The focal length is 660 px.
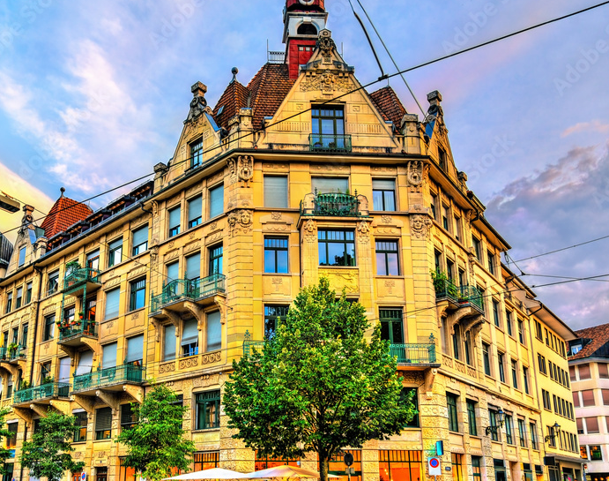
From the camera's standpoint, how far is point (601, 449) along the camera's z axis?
236 ft

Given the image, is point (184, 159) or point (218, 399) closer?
point (218, 399)

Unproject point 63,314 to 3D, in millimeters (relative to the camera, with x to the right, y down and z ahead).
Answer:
(-15436, 4754, 41637)

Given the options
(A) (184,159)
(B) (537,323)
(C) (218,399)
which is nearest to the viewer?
(C) (218,399)

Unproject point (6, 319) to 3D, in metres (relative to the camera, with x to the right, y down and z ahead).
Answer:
(-22.28, 5.88, 48.22)

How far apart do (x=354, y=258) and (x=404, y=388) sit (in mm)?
6103

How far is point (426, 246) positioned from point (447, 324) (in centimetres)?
424

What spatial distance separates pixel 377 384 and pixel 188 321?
44.4 ft

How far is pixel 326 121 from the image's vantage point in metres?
32.9

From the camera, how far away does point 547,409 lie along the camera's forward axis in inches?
2096

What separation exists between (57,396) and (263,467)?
16.1 m

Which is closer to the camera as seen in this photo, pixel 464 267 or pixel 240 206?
pixel 240 206

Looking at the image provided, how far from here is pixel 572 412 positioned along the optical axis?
64474 millimetres

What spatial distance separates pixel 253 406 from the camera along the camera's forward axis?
22.5 m

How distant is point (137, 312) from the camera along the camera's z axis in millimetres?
35708

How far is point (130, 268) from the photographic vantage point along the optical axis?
37.1m

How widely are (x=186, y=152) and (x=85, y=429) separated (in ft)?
54.7

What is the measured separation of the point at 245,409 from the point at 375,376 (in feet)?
15.2

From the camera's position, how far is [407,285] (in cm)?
3064

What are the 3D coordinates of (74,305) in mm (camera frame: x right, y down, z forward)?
(-14499, 4114, 40949)

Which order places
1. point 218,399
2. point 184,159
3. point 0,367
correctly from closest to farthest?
point 218,399 → point 184,159 → point 0,367

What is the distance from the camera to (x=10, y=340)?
47087mm
